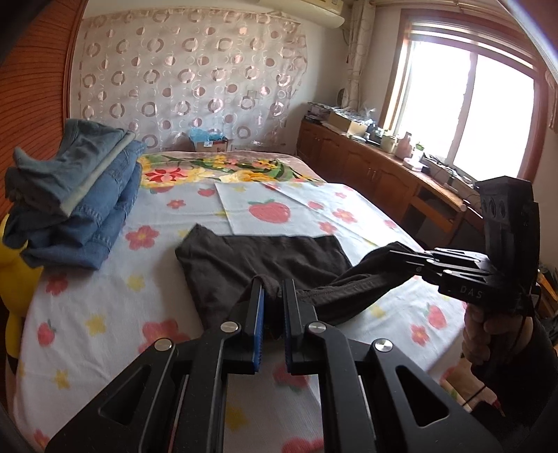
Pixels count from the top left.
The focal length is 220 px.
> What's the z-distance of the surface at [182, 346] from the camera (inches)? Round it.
3 in, roughly.
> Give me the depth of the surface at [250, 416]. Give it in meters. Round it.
That's 0.13 m.
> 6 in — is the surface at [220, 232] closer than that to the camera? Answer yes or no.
No.
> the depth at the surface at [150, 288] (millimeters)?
Approximately 208 mm.
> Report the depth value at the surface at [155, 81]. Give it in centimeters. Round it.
Depth: 126 cm.
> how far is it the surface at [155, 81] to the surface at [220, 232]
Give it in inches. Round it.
Around 73 in, point to point.
